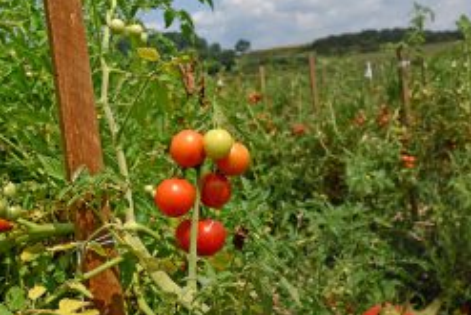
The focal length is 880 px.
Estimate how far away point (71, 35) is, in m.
1.147
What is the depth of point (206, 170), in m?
1.175
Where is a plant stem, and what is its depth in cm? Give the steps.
Position in the image: (113, 123)
Edge pixels: (107, 12), (130, 222)
Span in the image = sqrt((130 - 107)**2 + (222 - 12)**2) = 211 px
Real span ~ 30.2 cm
Depth = focal length * real span / span in the image = 880 * 30.2 / 211 = 126.0 cm
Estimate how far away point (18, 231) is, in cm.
113.3
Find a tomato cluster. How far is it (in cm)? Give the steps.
Position in the image: (208, 184)
Edge pixels: (187, 249), (214, 128)
Span in the image = sqrt((214 - 187)**2 + (249 - 128)**2) = 124 px
Real span ~ 16.0 cm
Depth = focal length * real span / span in the image = 880 * 16.0 / 124 = 113.5 cm
